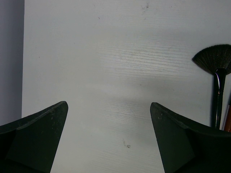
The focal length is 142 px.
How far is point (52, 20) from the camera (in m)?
0.312
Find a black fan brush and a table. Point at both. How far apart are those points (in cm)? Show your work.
Black fan brush: at (215, 61), depth ≈ 22.8 cm
Table: at (108, 54), depth ≈ 28.3 cm
Difference in the image plane ≈ 17.8 cm
Depth difference = 28.3 - 22.8 = 5.5 cm
Total distance = √(difference in the image plane² + depth difference²) = √(17.8² + 5.5²) = 18.6 cm
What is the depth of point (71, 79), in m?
0.312
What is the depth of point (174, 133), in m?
0.091
